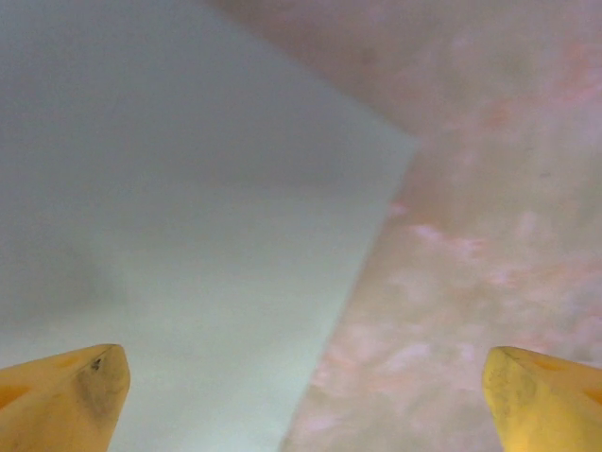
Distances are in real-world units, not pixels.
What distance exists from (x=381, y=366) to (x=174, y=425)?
0.085m

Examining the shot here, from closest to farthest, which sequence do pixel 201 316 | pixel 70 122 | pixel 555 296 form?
pixel 70 122 → pixel 201 316 → pixel 555 296

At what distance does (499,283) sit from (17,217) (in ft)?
0.625

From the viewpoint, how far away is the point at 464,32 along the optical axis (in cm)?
14.0

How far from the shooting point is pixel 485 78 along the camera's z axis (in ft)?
0.486

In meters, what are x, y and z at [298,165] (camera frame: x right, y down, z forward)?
(-0.001, -0.020, 0.125)

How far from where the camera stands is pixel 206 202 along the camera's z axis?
116 millimetres

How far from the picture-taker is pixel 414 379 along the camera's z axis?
16.8 centimetres

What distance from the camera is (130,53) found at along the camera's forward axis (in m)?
0.100

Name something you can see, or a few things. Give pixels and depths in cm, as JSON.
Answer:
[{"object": "paper", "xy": [187, 235], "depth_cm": 11.6}]

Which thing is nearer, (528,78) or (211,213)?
(211,213)

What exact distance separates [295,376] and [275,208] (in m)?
0.067

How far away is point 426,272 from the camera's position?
0.158 meters

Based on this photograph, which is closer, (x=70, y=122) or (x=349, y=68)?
(x=70, y=122)

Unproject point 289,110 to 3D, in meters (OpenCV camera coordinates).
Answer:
(-0.004, -0.038, 0.120)

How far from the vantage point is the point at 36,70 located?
0.093m

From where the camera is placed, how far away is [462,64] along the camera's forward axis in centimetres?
14.3
